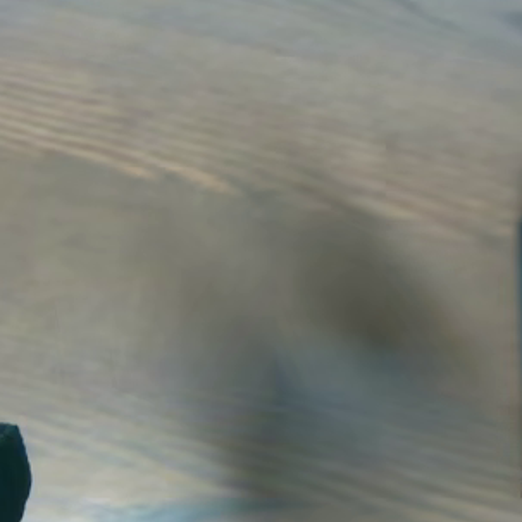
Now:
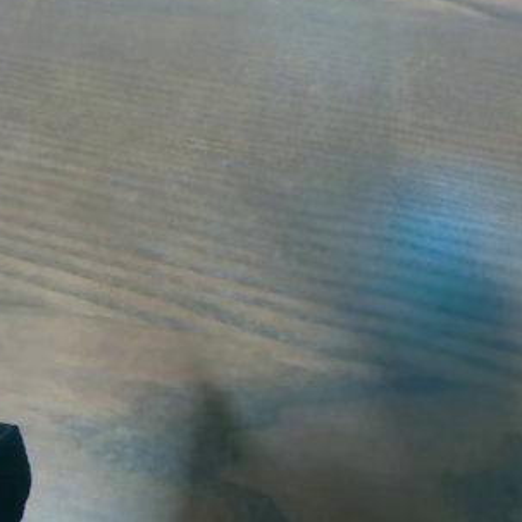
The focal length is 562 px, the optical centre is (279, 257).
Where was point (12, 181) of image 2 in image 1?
[8, 350]
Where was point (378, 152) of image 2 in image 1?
[266, 331]
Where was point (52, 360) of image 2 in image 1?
[41, 489]
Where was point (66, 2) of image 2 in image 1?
[44, 192]
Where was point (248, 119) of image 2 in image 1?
[178, 302]
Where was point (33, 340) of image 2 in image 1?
hidden
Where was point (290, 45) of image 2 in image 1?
[211, 238]
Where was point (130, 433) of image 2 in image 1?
out of view
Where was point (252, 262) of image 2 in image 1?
[177, 416]
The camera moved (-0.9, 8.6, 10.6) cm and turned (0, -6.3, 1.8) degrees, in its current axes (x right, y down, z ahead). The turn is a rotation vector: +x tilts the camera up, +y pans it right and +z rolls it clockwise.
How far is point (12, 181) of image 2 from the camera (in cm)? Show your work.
Match in image 1: (8, 350)
Lens distortion: small
With the camera's turn undone = (8, 350) rotated by (0, 6.3, -1.8) degrees = (83, 353)
Disparity in y = 353 - 181 = 172 px
Pixels from centre = 353 - 257 = 96 px
Depth = (focal length * move down - pixels from centre * move ahead) / disparity = (562 * 8.6 - 96 * 10.6) / 172 = (4833.2 - 1017.6) / 172 = 3815.6 / 172 = 22.2 cm
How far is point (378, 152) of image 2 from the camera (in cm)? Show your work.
Match in image 1: (266, 331)
Lens distortion: small
With the camera's turn undone = (266, 331) rotated by (0, 6.3, -1.8) degrees = (330, 331)
Disparity in y = 331 - 152 = 179 px
Pixels from centre = 331 - 257 = 74 px
Depth = (focal length * move down - pixels from centre * move ahead) / disparity = (562 * 8.6 - 74 * 10.6) / 179 = (4833.2 - 784.4) / 179 = 4048.8 / 179 = 22.6 cm
